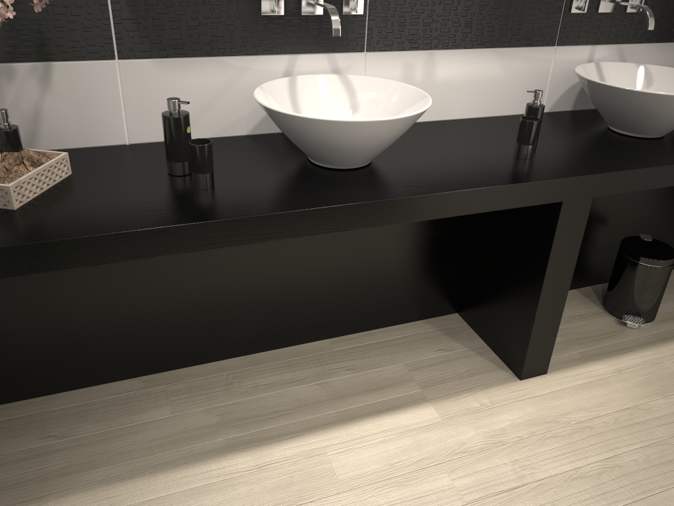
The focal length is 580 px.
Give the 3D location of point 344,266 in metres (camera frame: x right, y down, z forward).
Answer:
(0.03, 0.13, 2.30)

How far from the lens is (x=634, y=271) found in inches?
99.1

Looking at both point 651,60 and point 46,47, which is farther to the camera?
point 651,60

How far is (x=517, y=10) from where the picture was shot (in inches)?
89.6

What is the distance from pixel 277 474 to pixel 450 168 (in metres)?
1.11

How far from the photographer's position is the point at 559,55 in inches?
96.1

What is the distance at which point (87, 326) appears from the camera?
2.03m

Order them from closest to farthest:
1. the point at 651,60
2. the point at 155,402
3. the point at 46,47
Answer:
the point at 46,47, the point at 155,402, the point at 651,60

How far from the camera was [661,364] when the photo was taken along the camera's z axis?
238cm

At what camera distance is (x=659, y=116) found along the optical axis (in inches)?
83.6

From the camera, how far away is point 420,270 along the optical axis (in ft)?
8.05

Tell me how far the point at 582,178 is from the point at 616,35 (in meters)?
0.99

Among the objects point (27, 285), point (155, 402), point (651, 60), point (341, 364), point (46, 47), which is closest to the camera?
point (46, 47)

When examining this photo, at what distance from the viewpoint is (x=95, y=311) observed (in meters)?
2.01

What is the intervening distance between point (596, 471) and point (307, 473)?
933 millimetres

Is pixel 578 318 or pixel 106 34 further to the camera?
pixel 578 318

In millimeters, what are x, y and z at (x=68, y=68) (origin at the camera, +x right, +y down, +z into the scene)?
(-834, -514, 1813)

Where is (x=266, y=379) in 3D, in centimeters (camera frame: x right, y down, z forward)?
(-27, 55, 221)

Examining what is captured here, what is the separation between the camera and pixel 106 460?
1852 millimetres

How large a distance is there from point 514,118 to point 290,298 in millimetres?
1194

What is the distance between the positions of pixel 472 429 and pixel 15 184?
5.30 feet

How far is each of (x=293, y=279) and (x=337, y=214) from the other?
69 cm

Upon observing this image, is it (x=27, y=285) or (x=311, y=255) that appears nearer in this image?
(x=27, y=285)
